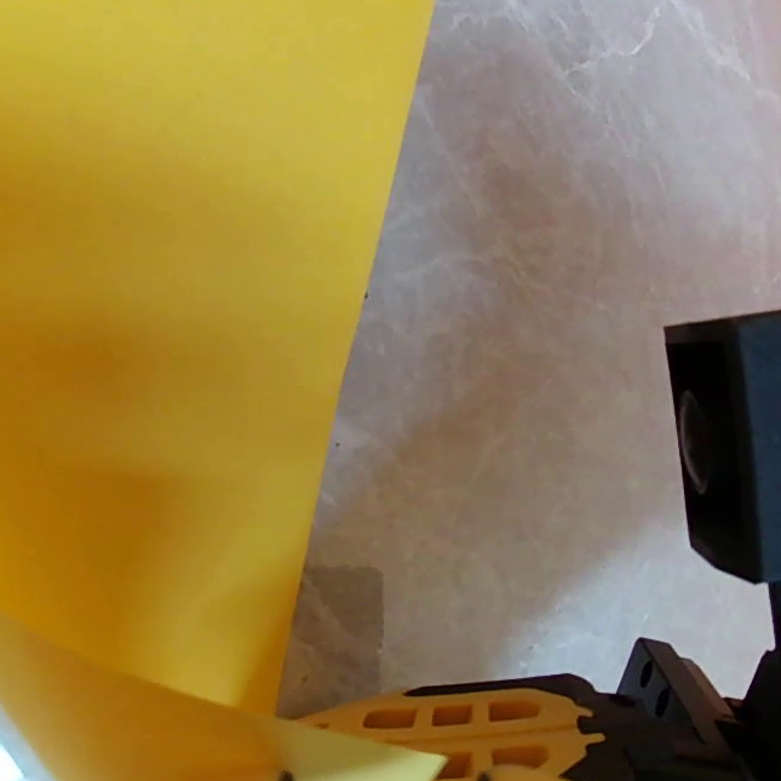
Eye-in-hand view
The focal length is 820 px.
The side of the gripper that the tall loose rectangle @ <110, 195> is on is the left.
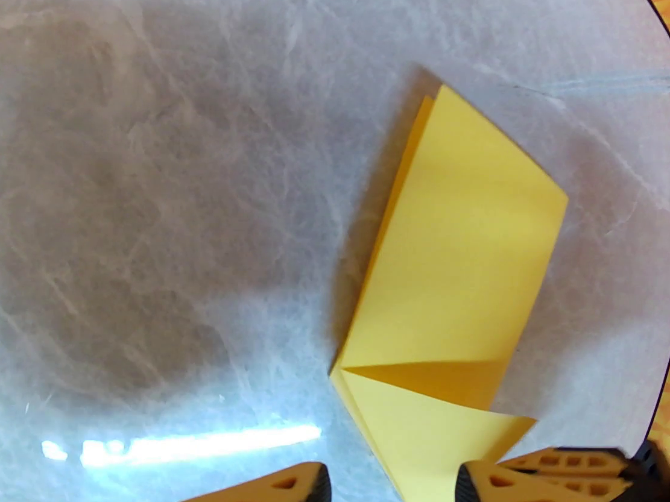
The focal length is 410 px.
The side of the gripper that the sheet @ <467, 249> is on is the right.
